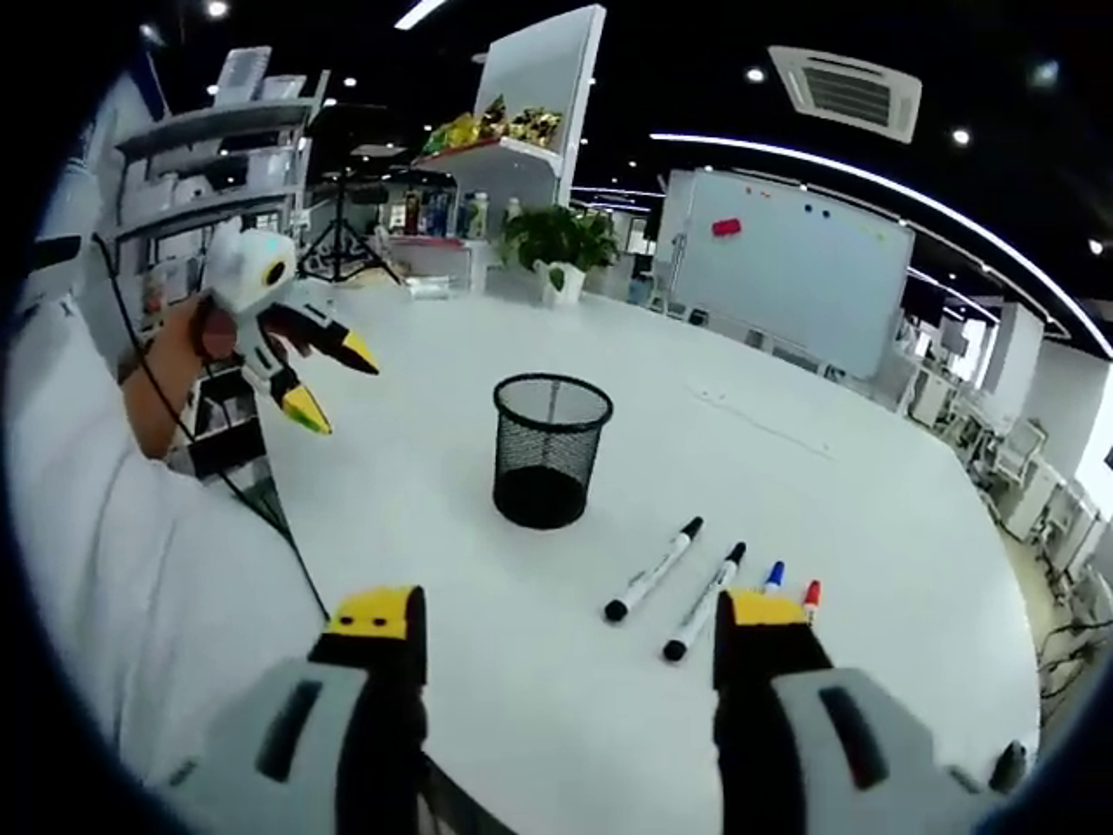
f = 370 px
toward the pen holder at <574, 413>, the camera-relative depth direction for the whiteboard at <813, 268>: closer
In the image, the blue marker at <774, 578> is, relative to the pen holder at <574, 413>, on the right.
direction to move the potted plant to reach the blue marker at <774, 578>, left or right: right
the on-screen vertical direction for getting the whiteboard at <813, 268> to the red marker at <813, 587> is down
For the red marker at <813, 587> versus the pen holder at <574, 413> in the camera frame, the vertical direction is down.
